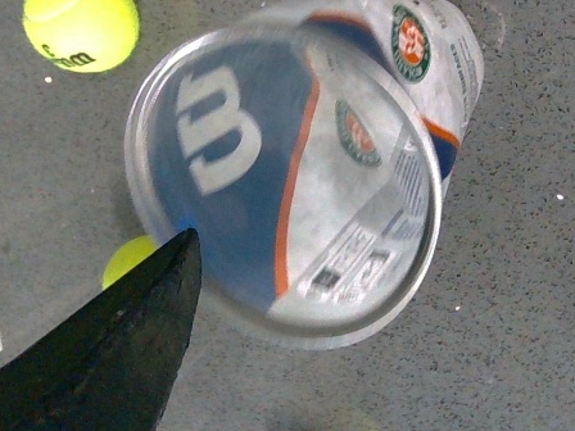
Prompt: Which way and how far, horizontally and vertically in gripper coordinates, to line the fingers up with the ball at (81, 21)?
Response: 17.7 cm left, 2.1 cm down

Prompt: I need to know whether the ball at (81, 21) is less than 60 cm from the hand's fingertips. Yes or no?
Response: yes

